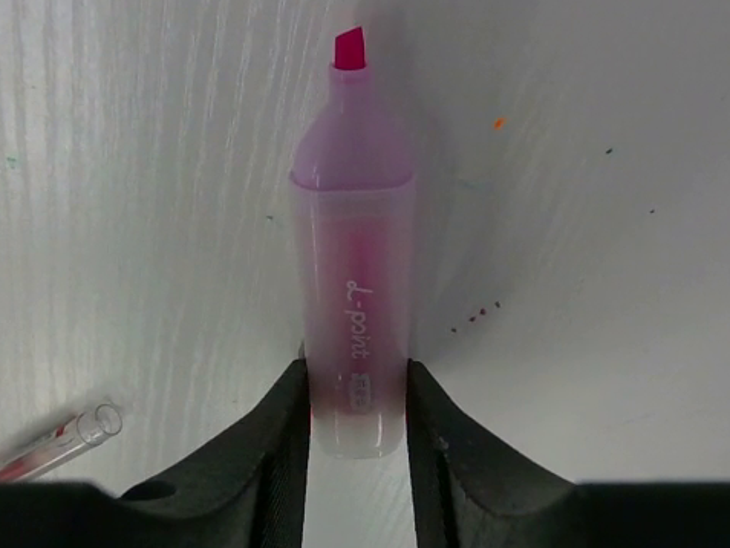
Judging from the image, how far is pixel (224, 357) from pixel (11, 303) in centimetres? No need to be exact. Just the number. 5
Report the point-to-point distance between pixel (496, 283) and pixel (314, 447). In centimetres, please. No need to be exact. Just the number. 7
dist pixel (729, 455) to pixel (577, 68) in centimetres? No need to be exact. Just the number. 14
By what amount is pixel (729, 455) deeper than pixel (224, 357) in centimetres? No need to be exact. Just the number. 4
closer to camera: pixel (314, 447) or pixel (11, 303)? pixel (11, 303)
distance camera pixel (577, 68)
In centimetres, please. No need to be exact. Just the number. 11
What's the depth of pixel (712, 61) in this frame in centimetres? No need to be exact. Just the number. 11
Find the distance between pixel (496, 283) and the camera. In centimetres, please. No need to be exact. Just the number. 14
